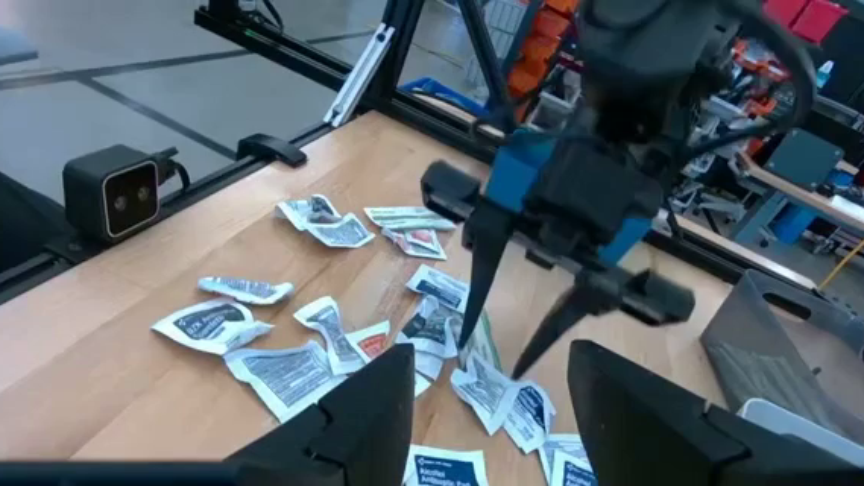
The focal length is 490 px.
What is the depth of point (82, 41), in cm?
221.8
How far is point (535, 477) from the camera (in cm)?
29.4
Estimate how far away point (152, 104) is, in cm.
202.8
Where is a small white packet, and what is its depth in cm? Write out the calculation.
Pixel: (290, 377)
Edge pixels: (255, 390), (316, 343)
Size in pixels = √((316 − 255)² + (390 − 343)²) = 77 px
Real size ≈ 4.7 cm
Distance = focal length × real size ÷ size in pixels = 490 × 4.7 ÷ 77 = 29.9 cm
